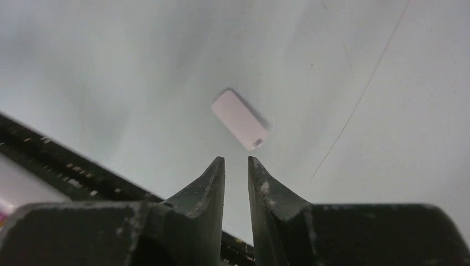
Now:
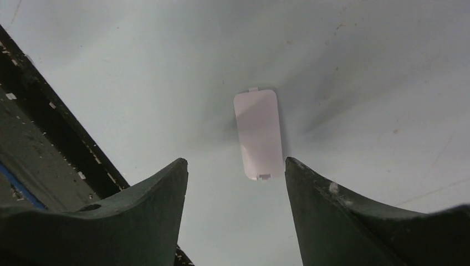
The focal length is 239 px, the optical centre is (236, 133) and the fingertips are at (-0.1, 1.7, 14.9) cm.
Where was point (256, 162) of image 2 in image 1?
[247, 135]
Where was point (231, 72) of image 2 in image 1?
[201, 95]
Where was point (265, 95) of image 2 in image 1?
[226, 95]
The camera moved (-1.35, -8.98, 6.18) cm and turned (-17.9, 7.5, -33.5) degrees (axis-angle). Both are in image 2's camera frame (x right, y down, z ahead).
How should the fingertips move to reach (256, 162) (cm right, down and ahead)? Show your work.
Same point in image 1: (247, 135)
Lens distortion: small
Corrected for the turn = (247, 135) rotated by (17.9, -7.5, 33.5) degrees = (236, 59)
Shift in y = 59 − 162 = -103 px
Pixels from centre = 59 − 133 = -74 px
Depth = (focal length × move down − pixels from centre × move ahead) / shift = (239 × (-8.98) − (-74) × 6.18) / (-103) = (-2146.22 − (-457.32)) / (-103) = -1688.9 / (-103) = 16.4 cm
Right of the camera = (x − centre x) × depth / focal length = (256 − 236) × 16.4 / 239 = 1.4 cm
Down from the camera = (y − centre y) × depth / focal length = (162 − 133) × 16.4 / 239 = 2.0 cm
Offset = (right, down, depth) − fingertips = (1.4, 2.0, 16.4) − (-0.1, 1.7, 14.9) = (1.5, 0.3, 1.5) cm
Would the fingertips close on that exact spot? maybe
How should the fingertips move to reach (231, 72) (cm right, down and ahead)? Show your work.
Same point in image 1: (201, 95)
Lens distortion: small
Corrected for the turn = (201, 95) rotated by (17.9, -7.5, 33.5) degrees = (218, -11)
Shift in y = -11 − 72 = -83 px
Pixels from centre = -11 − 133 = -144 px
Depth = (focal length × move down − pixels from centre × move ahead) / shift = (239 × (-8.98) − (-144) × 6.18) / (-83) = (-2146.22 − (-889.92)) / (-83) = -1256.3 / (-83) = 15.1 cm
Right of the camera = (x − centre x) × depth / focal length = (231 − 236) × 15.1 / 239 = -0.3 cm
Down from the camera = (y − centre y) × depth / focal length = (72 − 133) × 15.1 / 239 = -3.9 cm
Offset = (right, down, depth) − fingertips = (-0.3, -3.9, 15.1) − (-0.1, 1.7, 14.9) = (-0.2, -5.6, 0.2) cm
Would the fingertips close on that exact spot? no
